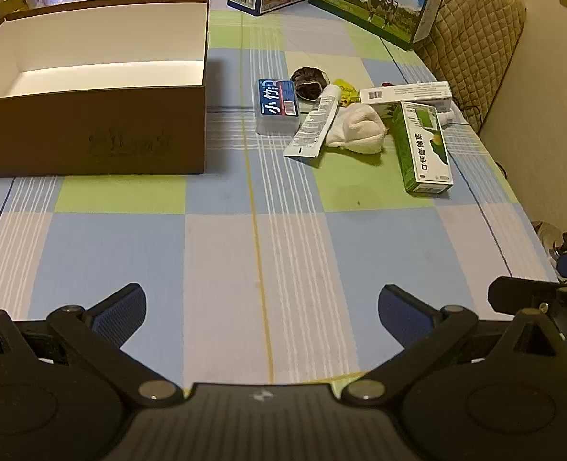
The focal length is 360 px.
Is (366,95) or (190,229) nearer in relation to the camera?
(190,229)

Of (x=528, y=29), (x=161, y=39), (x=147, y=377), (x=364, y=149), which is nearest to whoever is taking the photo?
(x=147, y=377)

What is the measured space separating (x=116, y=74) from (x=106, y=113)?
0.758 ft

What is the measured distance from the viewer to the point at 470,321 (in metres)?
0.085

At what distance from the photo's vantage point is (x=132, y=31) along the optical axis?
1.436 ft

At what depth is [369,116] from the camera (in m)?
0.406

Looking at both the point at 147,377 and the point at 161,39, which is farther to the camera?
the point at 161,39

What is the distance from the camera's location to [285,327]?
302mm

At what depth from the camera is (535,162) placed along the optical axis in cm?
83.3

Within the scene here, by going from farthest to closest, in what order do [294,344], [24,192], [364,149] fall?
[364,149] > [24,192] > [294,344]

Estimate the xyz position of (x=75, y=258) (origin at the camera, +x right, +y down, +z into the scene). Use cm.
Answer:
(-19.8, 3.0, 30.0)

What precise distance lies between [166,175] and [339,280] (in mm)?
215

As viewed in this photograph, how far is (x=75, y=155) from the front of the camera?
33.0 centimetres

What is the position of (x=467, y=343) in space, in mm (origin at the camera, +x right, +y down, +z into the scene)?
(48, 30, 82)

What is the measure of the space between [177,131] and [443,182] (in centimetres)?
30.9

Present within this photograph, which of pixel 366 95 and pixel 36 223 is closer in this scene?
pixel 36 223

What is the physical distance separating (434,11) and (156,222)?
70.2 cm

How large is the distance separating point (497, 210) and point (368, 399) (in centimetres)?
46.5

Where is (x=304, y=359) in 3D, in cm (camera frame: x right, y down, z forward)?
(1.9, 10.8, 28.7)

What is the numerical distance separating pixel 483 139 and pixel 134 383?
4.134 feet

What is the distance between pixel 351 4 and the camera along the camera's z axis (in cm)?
65.6

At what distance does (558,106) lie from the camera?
0.717 m

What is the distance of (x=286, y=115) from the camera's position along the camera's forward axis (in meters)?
0.423
